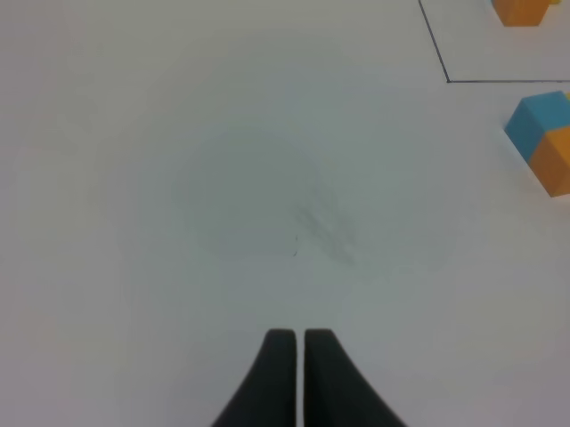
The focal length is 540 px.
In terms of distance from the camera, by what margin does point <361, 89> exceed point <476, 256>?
102 mm
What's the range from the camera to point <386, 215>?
417 mm
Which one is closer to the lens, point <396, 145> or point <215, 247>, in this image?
point <215, 247>
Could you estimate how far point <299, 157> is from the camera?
447 mm
